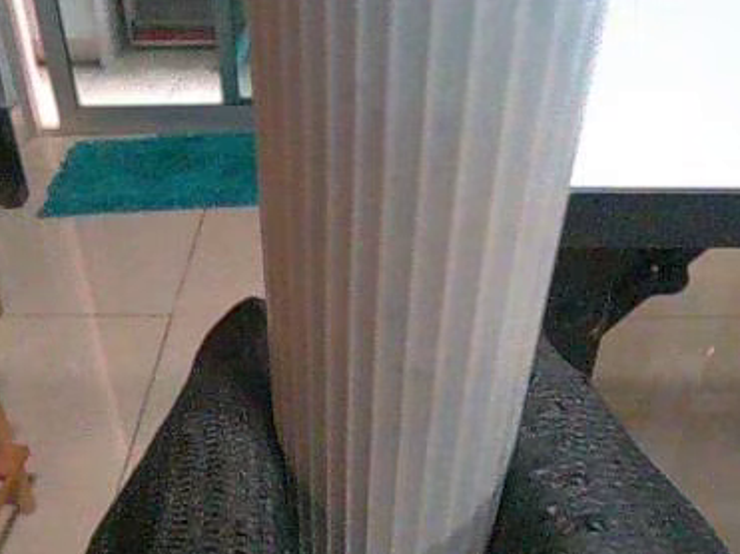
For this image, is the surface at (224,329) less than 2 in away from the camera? no
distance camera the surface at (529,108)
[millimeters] 53
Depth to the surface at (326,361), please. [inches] 2.4
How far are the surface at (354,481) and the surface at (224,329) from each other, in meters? 0.025
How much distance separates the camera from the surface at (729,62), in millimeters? 286
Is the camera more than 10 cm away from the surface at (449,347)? no
